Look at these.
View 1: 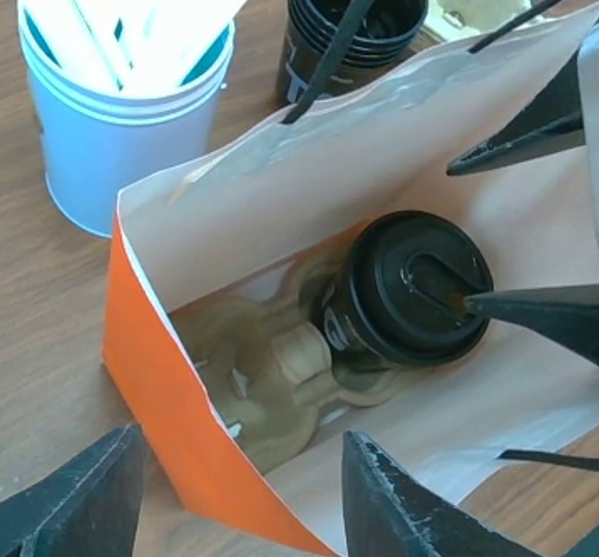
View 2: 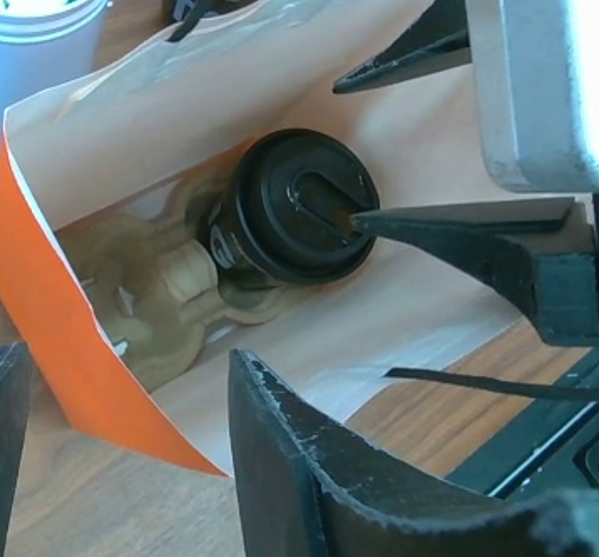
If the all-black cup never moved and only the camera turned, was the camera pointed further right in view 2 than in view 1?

Yes.

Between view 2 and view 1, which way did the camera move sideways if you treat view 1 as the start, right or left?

Right.

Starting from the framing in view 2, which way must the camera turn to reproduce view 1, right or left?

Left.

